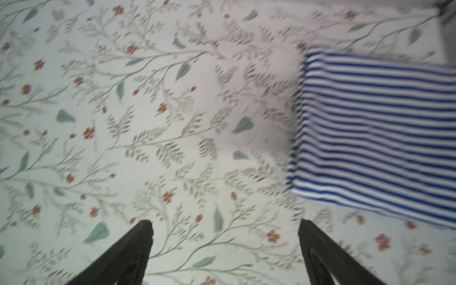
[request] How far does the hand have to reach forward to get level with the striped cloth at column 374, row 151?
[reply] 0.098 m.
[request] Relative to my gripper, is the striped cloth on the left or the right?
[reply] Right.
